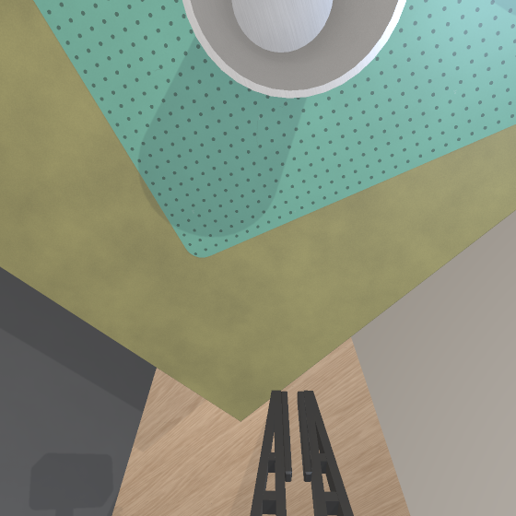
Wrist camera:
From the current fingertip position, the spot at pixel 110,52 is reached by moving 0.103 metres left, 0.106 metres up and 0.161 metres forward.
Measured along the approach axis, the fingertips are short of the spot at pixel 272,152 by 0.163 metres.
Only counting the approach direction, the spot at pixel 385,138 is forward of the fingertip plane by 0.165 metres.
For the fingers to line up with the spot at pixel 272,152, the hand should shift 0.006 metres left.
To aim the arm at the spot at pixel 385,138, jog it 0.067 metres right and 0.056 metres up.
